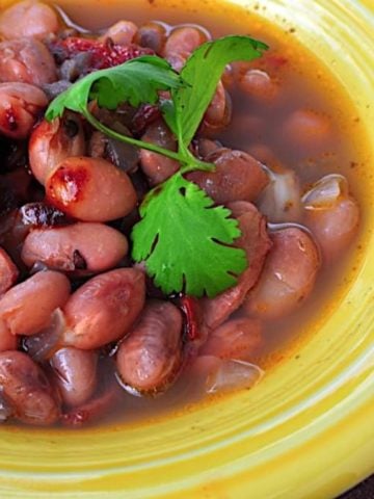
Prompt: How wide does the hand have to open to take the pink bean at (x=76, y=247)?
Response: 0.7cm

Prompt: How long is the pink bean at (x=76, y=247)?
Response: 1.5cm

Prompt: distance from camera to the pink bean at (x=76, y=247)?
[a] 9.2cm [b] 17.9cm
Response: b

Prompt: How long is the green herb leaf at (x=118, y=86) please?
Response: 1.9cm

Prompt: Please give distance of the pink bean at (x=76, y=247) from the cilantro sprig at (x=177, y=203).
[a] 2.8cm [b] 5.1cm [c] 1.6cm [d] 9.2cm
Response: c

